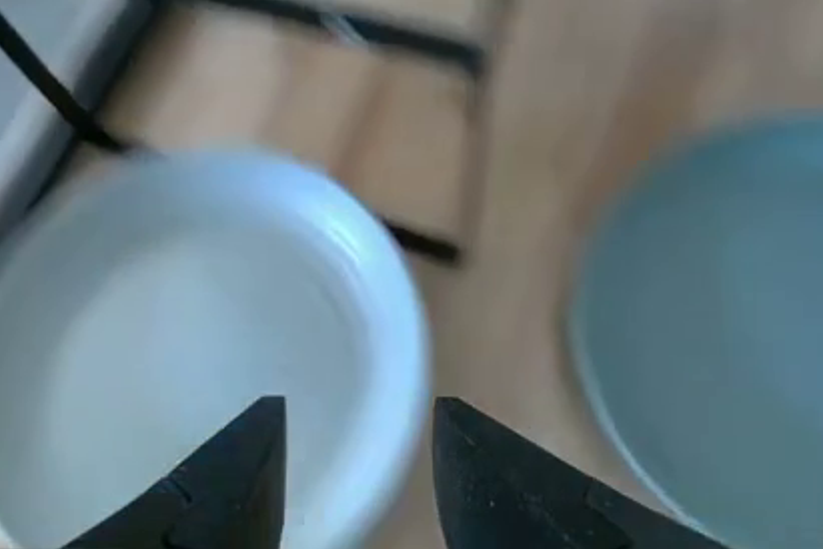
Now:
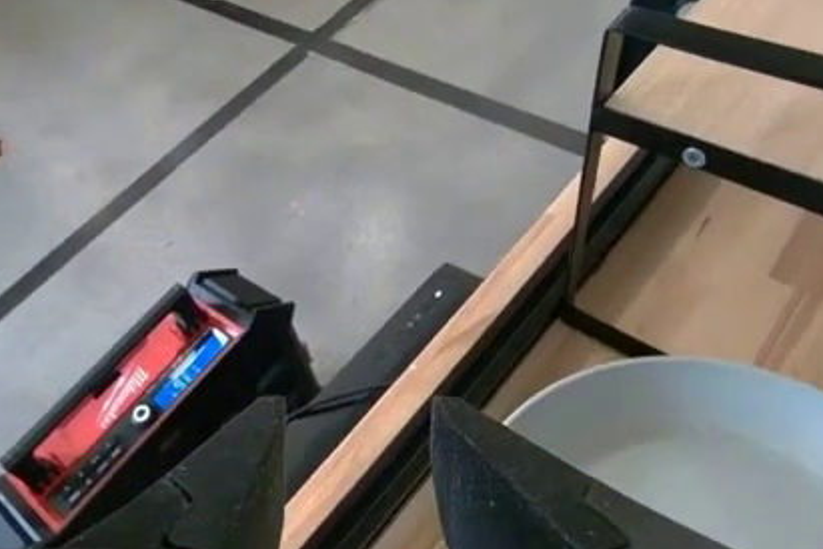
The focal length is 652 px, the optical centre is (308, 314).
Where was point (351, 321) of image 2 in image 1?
hidden
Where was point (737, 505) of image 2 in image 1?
[235, 278]
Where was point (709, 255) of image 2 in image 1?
[224, 47]
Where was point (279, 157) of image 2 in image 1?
hidden
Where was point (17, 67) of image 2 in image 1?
out of view
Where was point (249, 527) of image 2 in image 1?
on the gripper
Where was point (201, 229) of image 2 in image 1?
out of view
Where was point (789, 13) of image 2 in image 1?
out of view
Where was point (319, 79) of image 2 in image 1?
out of view
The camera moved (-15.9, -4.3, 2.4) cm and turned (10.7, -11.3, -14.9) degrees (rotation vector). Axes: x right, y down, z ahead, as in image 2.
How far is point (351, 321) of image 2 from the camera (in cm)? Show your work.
In image 1: hidden, so can't triangulate
Depth by eye ≈ 139.3 cm
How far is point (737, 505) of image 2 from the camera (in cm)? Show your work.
In image 1: (235, 278)
Lens distortion: small
With the camera's turn undone = (235, 278) rotated by (-10.7, 11.3, 14.9) degrees = (359, 398)
Shift in x = 359 - 737 = -378 px
Pixels from centre = 359 - 308 = 51 px
Depth = (focal length * move right - pixels from centre * move ahead) / shift = (652 * (-15.9) - 51 * 2.4) / (-378) = (-10366.8 - 122.4) / (-378) = -10489.2 / (-378) = 27.7 cm
